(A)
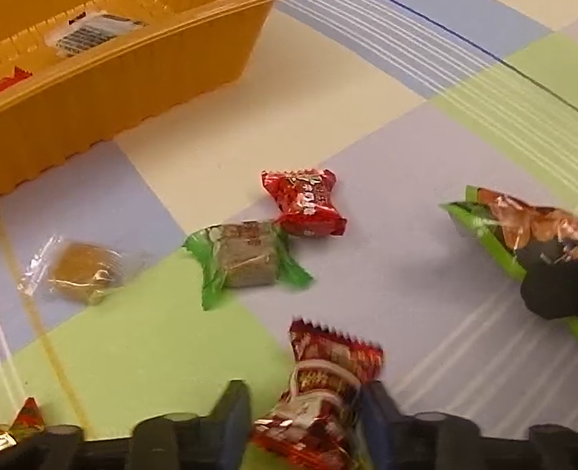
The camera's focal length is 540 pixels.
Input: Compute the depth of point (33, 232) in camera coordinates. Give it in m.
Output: approx. 0.225 m
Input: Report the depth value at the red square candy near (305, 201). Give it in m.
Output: approx. 0.205 m
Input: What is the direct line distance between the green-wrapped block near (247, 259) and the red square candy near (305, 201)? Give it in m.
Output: approx. 0.032 m
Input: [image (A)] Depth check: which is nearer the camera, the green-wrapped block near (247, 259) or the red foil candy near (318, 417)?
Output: the red foil candy
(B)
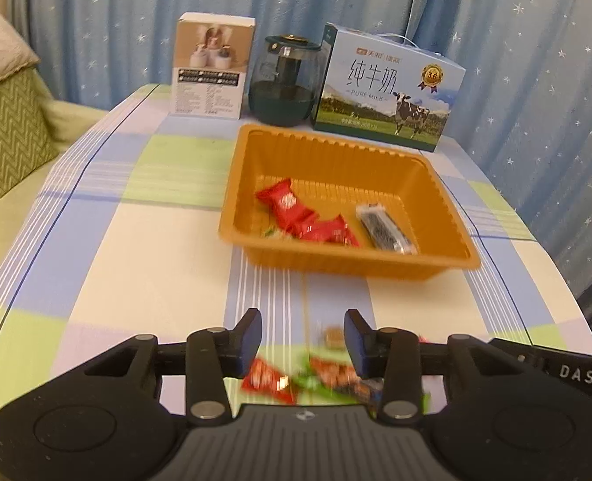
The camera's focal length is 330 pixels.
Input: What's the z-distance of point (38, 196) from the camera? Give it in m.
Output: approx. 0.342 m
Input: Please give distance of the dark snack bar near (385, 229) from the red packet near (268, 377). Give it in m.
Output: approx. 0.233 m
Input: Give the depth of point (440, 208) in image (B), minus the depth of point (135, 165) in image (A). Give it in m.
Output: 0.146 m
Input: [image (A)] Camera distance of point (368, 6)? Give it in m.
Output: approx. 0.350 m
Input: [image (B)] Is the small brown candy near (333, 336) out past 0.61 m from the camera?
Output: no
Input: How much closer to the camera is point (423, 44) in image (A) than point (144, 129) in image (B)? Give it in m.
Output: 0.184 m
